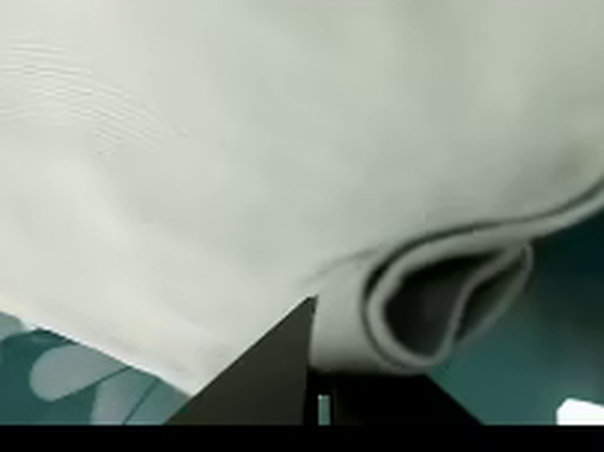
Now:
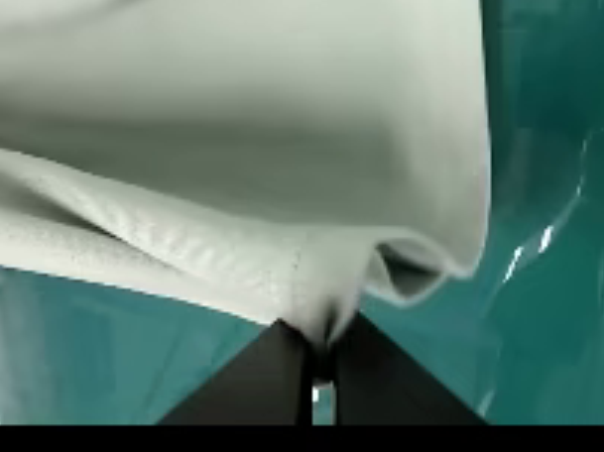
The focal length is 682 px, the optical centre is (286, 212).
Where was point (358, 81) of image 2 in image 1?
out of view
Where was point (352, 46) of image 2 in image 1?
out of view
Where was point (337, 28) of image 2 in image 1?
out of view
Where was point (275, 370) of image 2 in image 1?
on the gripper
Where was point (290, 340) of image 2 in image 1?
on the gripper
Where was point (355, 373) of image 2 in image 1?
on the gripper
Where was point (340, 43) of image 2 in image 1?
out of view
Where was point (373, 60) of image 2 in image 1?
out of view
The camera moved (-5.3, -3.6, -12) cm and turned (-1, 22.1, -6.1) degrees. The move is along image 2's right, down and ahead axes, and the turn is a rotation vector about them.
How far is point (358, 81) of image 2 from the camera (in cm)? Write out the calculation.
Match in image 1: out of view, so can't triangulate
Depth ≈ 22.6 cm
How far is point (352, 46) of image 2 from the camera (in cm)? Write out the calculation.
Match in image 1: out of view, so can't triangulate
Depth ≈ 22.2 cm
